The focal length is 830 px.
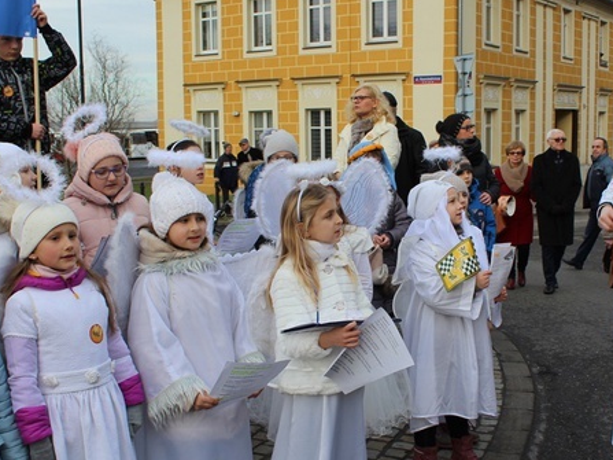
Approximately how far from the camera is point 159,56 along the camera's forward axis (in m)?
33.7

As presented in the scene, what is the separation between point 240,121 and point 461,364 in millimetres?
27794

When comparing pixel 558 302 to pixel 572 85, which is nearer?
pixel 558 302

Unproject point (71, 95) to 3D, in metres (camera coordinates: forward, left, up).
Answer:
(28.98, 7.84, 4.51)

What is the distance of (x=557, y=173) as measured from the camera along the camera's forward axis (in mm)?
11246

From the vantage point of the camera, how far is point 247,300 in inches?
166

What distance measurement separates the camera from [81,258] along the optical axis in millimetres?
3552

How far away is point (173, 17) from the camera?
3301cm

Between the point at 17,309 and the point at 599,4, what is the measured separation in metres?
37.0

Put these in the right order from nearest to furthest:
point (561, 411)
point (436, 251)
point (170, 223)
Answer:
point (170, 223) < point (436, 251) < point (561, 411)

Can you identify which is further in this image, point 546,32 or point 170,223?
point 546,32

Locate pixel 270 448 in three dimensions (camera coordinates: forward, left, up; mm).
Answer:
(5347, 227, -1404)

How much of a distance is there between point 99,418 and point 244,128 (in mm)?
28880

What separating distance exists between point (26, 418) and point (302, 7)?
91.4ft

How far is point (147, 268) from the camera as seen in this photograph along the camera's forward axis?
3.77 m

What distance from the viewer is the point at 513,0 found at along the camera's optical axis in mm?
29481

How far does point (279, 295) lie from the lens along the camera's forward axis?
3863mm

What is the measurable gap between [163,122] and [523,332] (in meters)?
27.0

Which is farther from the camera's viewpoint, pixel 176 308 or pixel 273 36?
pixel 273 36

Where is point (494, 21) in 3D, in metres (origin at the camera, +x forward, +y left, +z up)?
(28.64, -6.54, 7.26)

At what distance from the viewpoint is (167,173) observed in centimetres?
465

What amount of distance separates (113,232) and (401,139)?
385 cm

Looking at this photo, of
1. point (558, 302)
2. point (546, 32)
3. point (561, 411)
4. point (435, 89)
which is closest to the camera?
point (561, 411)
